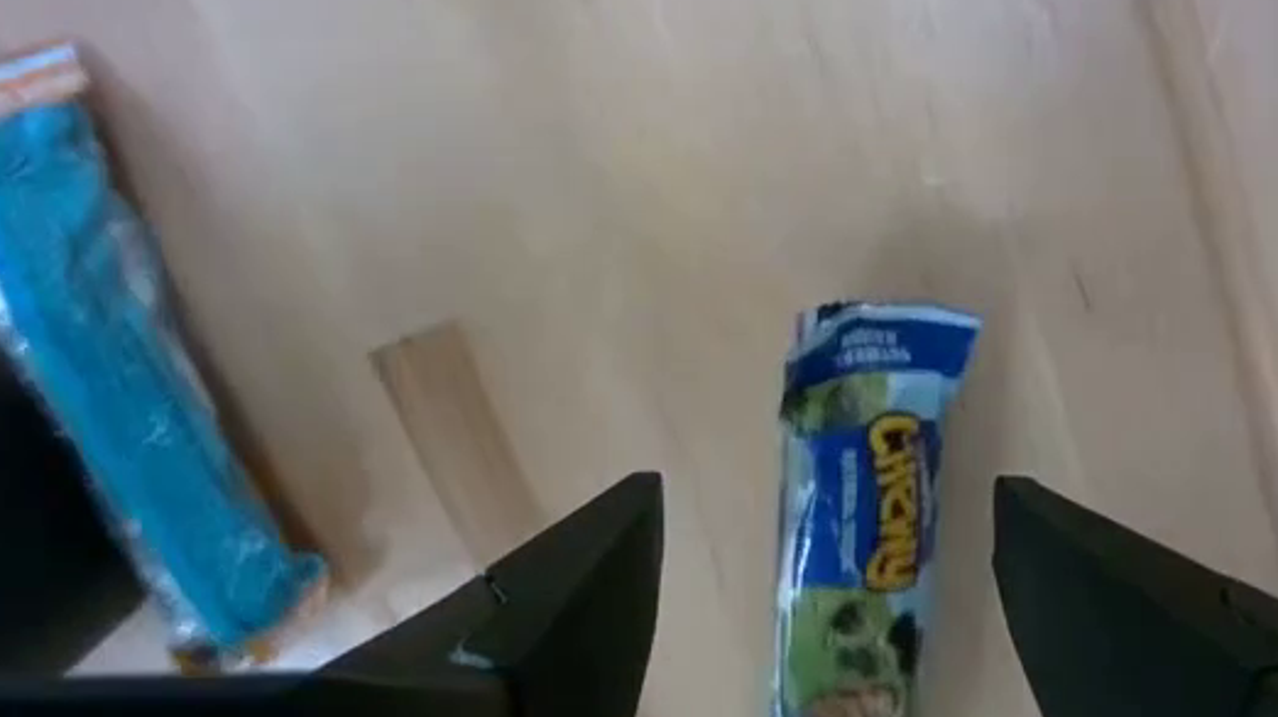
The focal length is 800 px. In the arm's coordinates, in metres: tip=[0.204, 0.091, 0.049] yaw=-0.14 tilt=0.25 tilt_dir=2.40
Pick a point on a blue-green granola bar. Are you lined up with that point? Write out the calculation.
Blue-green granola bar: at (870, 544)
Spot straight below the gripper: (846, 453)
Gap right in the image ~ 0.004 m
Gap up in the image ~ -0.016 m
Image right, in the arm's axes = (cos(yaw), sin(yaw)) = (cos(-0.14), sin(-0.14)) = (0.990, -0.140)
Image up, in the arm's axes = (-sin(yaw), cos(yaw)) = (0.140, 0.990)
Move = gap right * image right + gap up * image up = 0.004 * (0.990, -0.140) + (-0.016) * (0.140, 0.990) = (0.002, -0.016) m
Goal = tip + move = (0.204, 0.091) + (0.002, -0.016) = (0.206, 0.075) m
Length of the move = sqrt(0.002**2 + (-0.016)**2) = 0.016 m
Lined up (within 0.02 m)? 0.016 < 0.02, so yes
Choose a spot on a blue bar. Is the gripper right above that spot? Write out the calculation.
Blue bar: at (113, 348)
Spot straight below the gripper: (846, 453)
Gap right in the image ~ -0.143 m
Gap up in the image ~ 0.014 m
Image right, in the arm's axes = (cos(yaw), sin(yaw)) = (cos(-0.14), sin(-0.14)) = (0.990, -0.140)
Image up, in the arm's axes = (-sin(yaw), cos(yaw)) = (0.140, 0.990)
Move = gap right * image right + gap up * image up = -0.143 * (0.990, -0.140) + 0.014 * (0.140, 0.990) = (-0.140, 0.034) m
Goal = tip + move = (0.204, 0.091) + (-0.140, 0.034) = (0.064, 0.125) m
Length of the move = sqrt((-0.140)**2 + 0.034**2) = 0.144 m
Lined up (within 0.02 m)? 0.144 >= 0.02, so no
